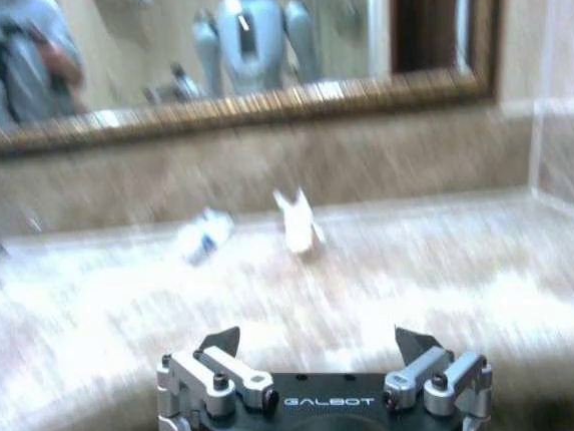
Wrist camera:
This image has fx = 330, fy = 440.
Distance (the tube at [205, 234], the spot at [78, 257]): 0.25 meters
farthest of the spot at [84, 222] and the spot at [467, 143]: the spot at [84, 222]
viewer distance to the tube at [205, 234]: 0.63 meters
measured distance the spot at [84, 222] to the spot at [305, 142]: 0.48 meters
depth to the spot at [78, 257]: 0.64 meters
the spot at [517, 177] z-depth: 0.59 meters
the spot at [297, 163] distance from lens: 0.63 meters
